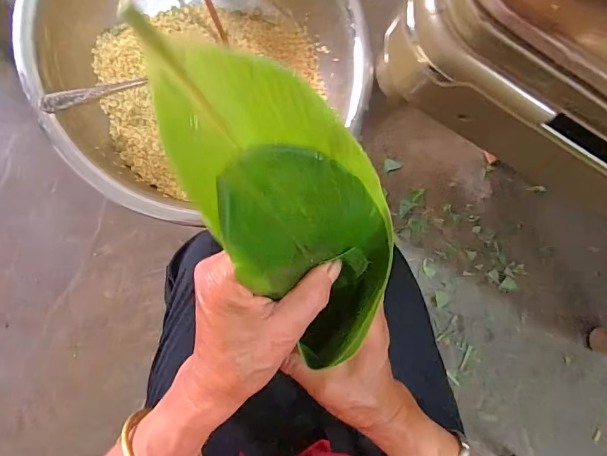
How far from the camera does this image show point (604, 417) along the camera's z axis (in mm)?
1113

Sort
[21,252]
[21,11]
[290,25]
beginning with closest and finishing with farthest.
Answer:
[21,11], [290,25], [21,252]

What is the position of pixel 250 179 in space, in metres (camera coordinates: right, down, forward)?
(-0.020, -0.018, 0.153)

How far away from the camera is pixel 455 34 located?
0.982ft

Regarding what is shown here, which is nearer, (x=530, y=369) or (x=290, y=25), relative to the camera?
(x=290, y=25)

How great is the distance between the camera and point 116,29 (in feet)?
1.47

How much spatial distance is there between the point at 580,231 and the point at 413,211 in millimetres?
502

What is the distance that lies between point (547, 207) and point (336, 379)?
1.12m

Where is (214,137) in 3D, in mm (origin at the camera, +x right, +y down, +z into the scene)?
(-30, -31, 136)

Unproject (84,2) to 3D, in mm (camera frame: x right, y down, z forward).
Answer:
(-223, -230, 405)

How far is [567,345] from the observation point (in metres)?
1.08

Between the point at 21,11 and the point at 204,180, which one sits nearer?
the point at 204,180

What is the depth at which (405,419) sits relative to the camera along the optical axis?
294 millimetres

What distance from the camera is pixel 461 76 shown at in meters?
0.32

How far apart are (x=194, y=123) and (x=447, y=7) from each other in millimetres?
249

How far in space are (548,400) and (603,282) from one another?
36.1 centimetres

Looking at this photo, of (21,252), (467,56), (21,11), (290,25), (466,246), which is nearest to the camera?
(467,56)

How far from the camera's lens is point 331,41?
0.46 m

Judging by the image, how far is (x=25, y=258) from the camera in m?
0.93

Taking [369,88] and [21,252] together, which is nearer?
[369,88]

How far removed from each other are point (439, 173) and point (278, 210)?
3.021 ft

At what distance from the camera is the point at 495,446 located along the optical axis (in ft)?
3.56

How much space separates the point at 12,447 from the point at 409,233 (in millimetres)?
1080
